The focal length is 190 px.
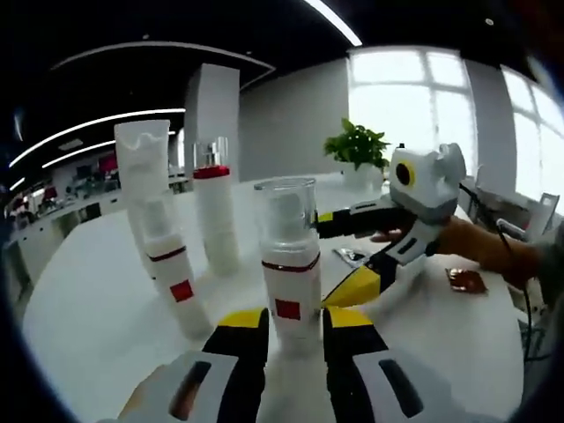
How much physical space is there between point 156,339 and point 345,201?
0.587 meters

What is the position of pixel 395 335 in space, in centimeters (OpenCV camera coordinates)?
(9.0, 9.7, 12.2)

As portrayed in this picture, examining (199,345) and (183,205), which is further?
(183,205)

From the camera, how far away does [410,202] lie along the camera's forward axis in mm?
164

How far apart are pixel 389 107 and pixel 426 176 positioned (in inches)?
98.45

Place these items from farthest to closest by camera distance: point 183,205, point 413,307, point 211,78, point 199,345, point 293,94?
point 293,94, point 211,78, point 183,205, point 413,307, point 199,345

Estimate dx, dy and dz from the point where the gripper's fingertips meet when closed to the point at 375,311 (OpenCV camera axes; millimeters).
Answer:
(85, 36, 30)

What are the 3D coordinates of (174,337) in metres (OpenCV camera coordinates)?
(-0.103, 0.101, 0.118)

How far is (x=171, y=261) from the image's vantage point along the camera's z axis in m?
0.104

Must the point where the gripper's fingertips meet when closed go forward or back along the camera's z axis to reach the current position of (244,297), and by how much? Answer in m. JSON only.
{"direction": "forward", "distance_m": 0.057}

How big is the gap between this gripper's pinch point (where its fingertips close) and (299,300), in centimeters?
3.0

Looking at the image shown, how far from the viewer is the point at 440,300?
0.147m

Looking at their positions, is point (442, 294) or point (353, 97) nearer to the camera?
point (442, 294)

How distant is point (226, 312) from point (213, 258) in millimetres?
76

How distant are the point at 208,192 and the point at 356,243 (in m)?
0.237

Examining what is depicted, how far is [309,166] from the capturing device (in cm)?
279.7

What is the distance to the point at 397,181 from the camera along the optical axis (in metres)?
0.175

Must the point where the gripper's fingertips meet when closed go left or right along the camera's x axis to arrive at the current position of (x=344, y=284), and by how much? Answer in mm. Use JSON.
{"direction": "right", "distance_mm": 42}

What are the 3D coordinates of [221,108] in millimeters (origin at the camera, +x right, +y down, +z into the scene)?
(-1053, -1730, 2314)

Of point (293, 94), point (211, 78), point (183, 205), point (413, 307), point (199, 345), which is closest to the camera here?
point (199, 345)

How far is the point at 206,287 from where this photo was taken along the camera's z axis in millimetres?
192

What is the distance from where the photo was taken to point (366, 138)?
861mm

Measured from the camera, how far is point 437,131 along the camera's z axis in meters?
1.523

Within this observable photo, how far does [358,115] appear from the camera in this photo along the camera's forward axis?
84.29 inches

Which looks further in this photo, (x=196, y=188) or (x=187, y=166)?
(x=187, y=166)

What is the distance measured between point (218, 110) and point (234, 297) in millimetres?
2939

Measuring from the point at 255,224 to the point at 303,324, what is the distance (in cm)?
30.9
